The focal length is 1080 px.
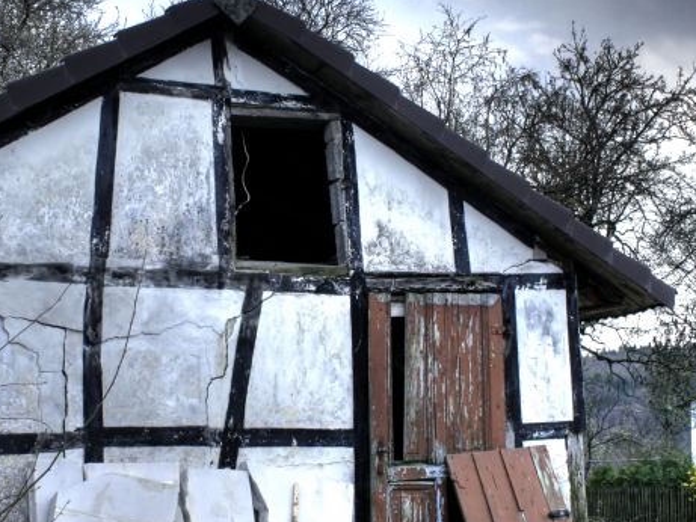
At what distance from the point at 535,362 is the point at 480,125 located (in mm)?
11318

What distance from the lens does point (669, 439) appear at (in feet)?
92.3

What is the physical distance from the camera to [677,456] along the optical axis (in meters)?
23.2

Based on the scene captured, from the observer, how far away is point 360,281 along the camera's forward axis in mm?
9269

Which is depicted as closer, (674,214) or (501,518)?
(501,518)

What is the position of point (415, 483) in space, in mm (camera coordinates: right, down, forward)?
(558, 1858, 9096)

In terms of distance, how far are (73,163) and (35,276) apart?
37.6 inches

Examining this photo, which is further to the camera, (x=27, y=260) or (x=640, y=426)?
(x=640, y=426)

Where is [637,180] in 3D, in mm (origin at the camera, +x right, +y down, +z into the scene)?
(4885, -1372, 18775)

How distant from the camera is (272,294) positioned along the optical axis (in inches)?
351

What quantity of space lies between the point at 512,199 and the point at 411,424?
7.08 ft

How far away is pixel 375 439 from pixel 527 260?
225 cm

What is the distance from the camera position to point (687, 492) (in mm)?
15244

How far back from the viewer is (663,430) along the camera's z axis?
1040 inches

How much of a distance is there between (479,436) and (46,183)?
4.23 metres

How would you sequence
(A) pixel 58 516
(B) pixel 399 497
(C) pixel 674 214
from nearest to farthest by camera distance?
1. (A) pixel 58 516
2. (B) pixel 399 497
3. (C) pixel 674 214

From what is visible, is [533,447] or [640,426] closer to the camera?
[533,447]

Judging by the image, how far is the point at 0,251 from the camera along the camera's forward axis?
7962mm

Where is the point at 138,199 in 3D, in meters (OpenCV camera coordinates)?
(-1.68, -0.49, 8.54)

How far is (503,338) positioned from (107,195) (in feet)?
12.2

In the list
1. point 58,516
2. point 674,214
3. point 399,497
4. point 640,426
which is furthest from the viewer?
point 640,426

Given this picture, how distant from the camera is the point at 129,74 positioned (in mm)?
8678

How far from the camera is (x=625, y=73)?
745 inches
